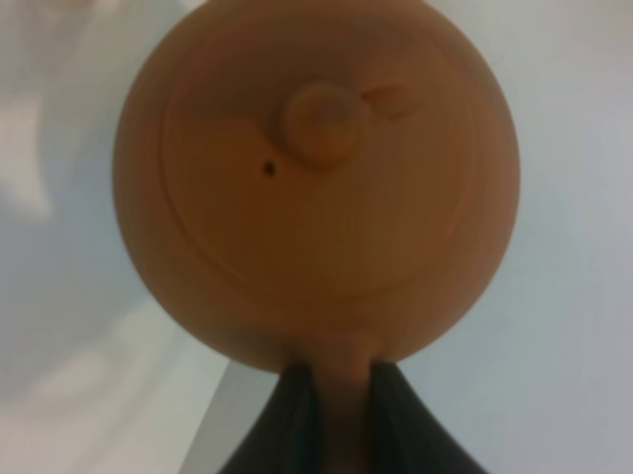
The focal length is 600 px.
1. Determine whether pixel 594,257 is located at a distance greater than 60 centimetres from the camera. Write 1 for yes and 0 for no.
0
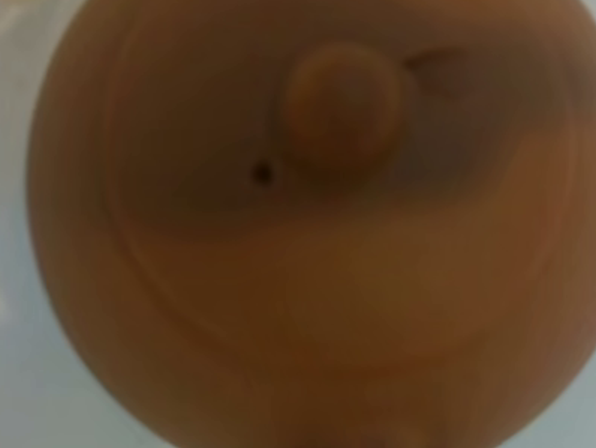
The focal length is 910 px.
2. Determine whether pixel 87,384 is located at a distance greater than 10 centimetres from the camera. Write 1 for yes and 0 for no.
1
